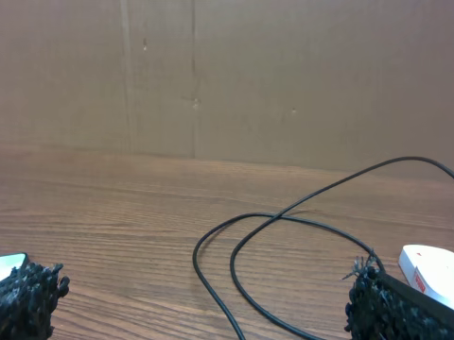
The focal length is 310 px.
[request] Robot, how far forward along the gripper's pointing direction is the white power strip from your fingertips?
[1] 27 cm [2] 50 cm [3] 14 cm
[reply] 3
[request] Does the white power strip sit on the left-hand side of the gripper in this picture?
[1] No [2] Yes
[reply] 1
